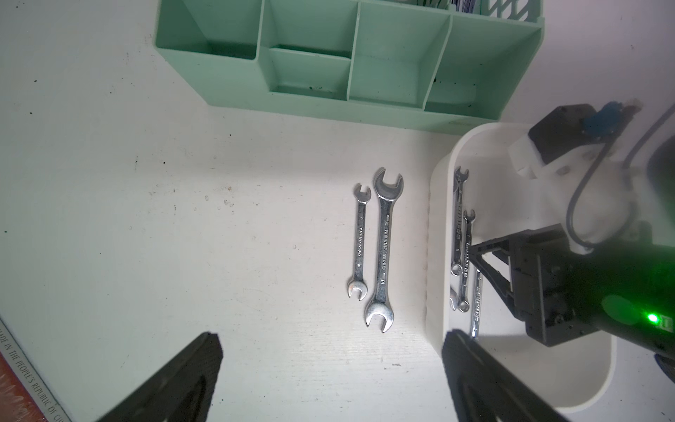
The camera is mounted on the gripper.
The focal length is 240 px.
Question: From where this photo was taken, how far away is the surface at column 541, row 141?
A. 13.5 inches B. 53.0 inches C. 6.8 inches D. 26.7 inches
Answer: C

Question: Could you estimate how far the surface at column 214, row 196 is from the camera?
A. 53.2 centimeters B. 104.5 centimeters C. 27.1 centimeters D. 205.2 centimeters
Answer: C

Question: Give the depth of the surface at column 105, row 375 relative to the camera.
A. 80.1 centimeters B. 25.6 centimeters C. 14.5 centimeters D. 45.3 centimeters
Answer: B

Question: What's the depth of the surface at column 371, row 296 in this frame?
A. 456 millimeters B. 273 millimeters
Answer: B

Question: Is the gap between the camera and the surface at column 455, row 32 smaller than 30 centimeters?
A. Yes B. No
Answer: A

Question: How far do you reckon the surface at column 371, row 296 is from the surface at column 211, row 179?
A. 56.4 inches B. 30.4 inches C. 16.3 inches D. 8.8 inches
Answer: D

